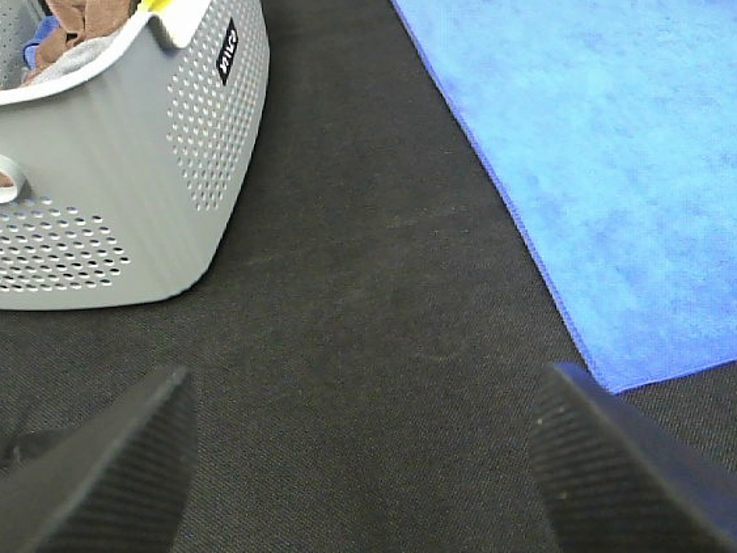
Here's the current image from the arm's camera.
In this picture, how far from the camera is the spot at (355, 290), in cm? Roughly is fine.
Around 45 cm.
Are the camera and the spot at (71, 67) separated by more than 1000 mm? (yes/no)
No.
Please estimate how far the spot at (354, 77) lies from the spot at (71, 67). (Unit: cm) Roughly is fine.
Around 24 cm.
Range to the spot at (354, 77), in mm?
Around 596 mm.
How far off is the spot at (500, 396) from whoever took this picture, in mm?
Around 390 mm.
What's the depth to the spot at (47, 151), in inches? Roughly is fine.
Around 13 in.
